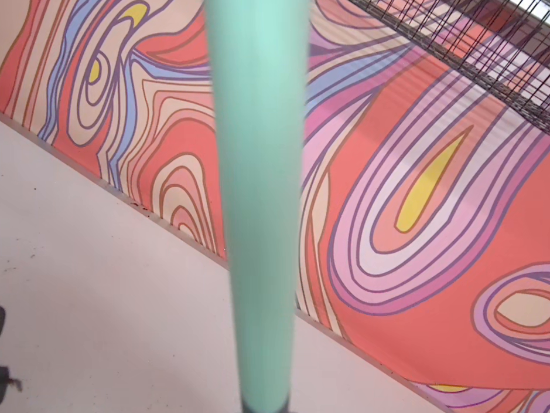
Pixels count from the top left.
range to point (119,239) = 53 cm
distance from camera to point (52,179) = 55 cm
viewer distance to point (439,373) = 62 cm
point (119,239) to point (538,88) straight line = 54 cm
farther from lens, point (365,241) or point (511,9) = Point (365,241)
